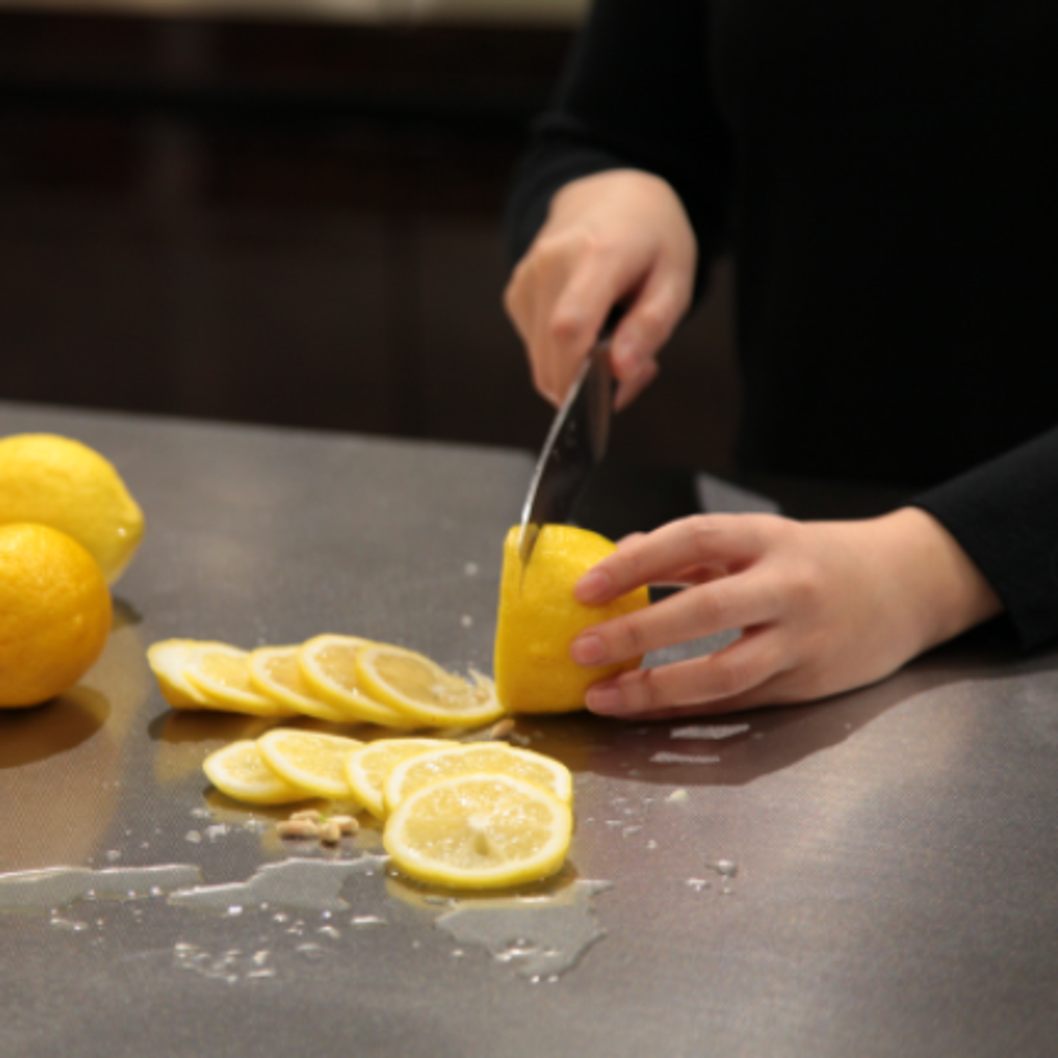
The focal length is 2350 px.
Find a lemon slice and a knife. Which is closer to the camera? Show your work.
Lemon slice: at (480, 834), depth ≈ 72.5 cm
Knife: at (569, 448), depth ≈ 90.4 cm
Comparison: 72.5 < 90.4
Closer: lemon slice
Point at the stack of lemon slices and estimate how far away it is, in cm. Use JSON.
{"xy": [421, 797], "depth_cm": 74.0}
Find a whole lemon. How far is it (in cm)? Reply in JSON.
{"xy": [50, 493], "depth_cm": 88.6}
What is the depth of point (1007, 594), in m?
0.84
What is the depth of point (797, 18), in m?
1.04
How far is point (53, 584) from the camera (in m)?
0.80
